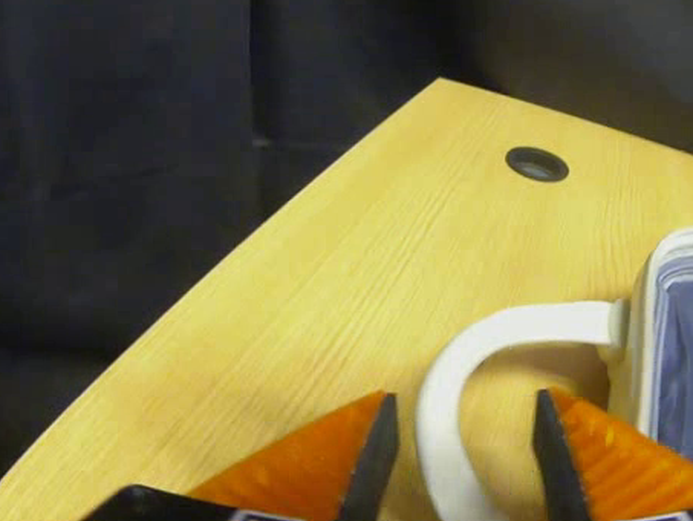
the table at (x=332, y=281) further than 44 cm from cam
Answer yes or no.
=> no
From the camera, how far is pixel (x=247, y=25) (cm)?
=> 44
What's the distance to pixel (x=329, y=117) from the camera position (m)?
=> 0.54
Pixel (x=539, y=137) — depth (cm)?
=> 37
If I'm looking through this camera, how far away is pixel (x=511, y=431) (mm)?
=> 171
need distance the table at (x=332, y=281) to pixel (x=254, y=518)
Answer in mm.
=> 158
